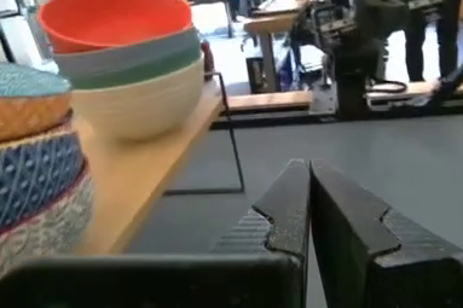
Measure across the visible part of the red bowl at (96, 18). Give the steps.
Real span: about 15.2 cm
Edges: (43, 26), (186, 3)
Span in pixels = sqrt((186 - 43)^2 + (26 - 3)^2) = 145 px
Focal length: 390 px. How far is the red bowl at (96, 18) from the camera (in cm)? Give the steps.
Distance from the camera = focal length * real span / span in pixels = 390 * 15.2 / 145 = 40.9 cm
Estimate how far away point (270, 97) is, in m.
0.930
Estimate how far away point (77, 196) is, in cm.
23.1
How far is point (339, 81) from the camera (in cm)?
73.0
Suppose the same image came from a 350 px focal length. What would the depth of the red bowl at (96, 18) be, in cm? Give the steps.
Distance from the camera = focal length * real span / span in pixels = 350 * 15.2 / 145 = 36.7 cm
